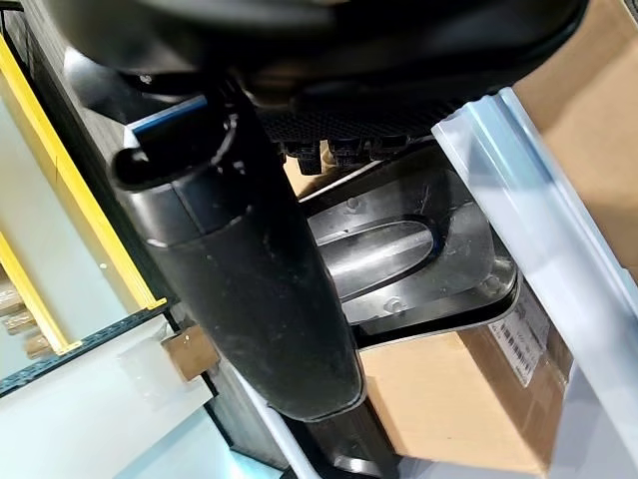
The estimated depth of the spot at pixel x=270, y=311 from the camera is 6.4 centimetres.
The straight-line distance between the spot at pixel x=475, y=296 and the spot at pixel x=89, y=25 is 22.5 centimetres.
Out of the spot at pixel x=423, y=260 and the spot at pixel x=291, y=121, the one further from the camera is the spot at pixel x=423, y=260.
In terms of distance to the camera, between the spot at pixel x=89, y=25 and the spot at pixel x=490, y=406 the larger belongs to the spot at pixel x=490, y=406.
Looking through the camera, the spot at pixel x=475, y=296 is about 20.5 centimetres away.
